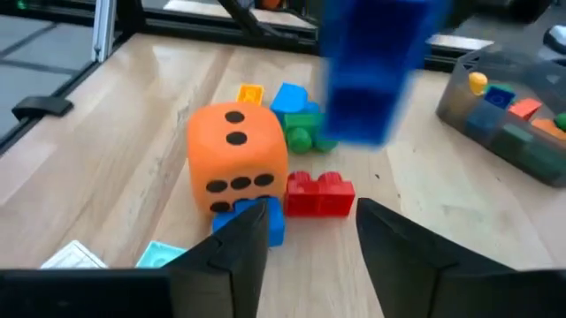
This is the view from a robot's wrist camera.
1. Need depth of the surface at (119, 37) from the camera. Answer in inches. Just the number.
19.2
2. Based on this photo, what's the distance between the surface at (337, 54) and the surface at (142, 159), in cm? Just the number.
26.5
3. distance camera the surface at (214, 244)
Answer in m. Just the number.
0.068
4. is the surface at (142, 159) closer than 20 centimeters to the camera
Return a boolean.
False
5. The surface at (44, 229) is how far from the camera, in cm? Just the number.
24.5
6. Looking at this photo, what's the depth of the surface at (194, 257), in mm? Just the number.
62
